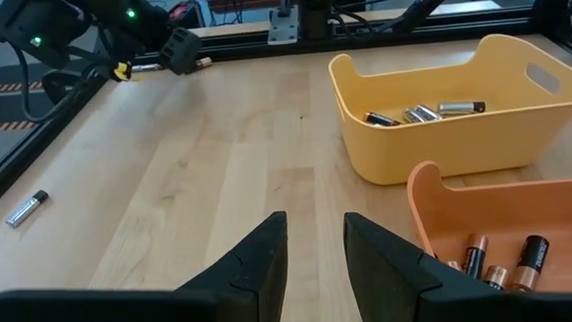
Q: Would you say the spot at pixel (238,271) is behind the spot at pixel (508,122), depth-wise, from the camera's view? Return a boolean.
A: False
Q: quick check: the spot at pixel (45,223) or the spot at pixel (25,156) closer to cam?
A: Pretty sure it's the spot at pixel (45,223).
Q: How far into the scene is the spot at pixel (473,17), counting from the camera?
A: Somewhere near 544 mm.
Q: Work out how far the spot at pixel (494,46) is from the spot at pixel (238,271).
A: Approximately 395 mm.
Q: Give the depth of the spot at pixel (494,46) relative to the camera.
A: 346 mm or so.
